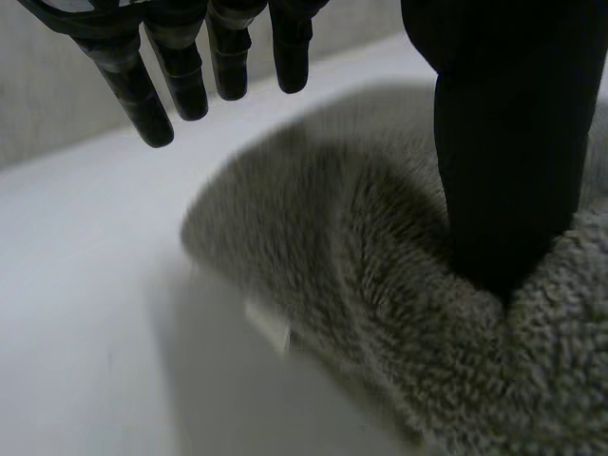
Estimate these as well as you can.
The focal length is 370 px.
the spot at pixel 226,114 distance to camera (meters): 0.57
Euclidean distance the spot at pixel 84,71 to the spot at pixel 313,78 (meters): 0.36
closer one (the spot at pixel 94,423, the spot at pixel 313,78): spot at pixel 94,423
